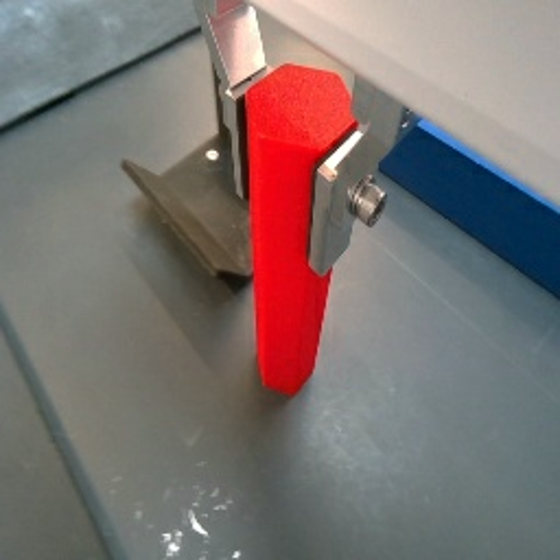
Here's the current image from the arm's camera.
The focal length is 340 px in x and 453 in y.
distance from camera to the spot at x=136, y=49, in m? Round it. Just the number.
0.40
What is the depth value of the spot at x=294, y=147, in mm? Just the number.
120
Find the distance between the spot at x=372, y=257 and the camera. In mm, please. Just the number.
282
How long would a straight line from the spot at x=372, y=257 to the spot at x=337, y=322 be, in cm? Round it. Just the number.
6
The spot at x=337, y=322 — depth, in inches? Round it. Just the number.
10
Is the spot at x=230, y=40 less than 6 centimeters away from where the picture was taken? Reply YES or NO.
NO.
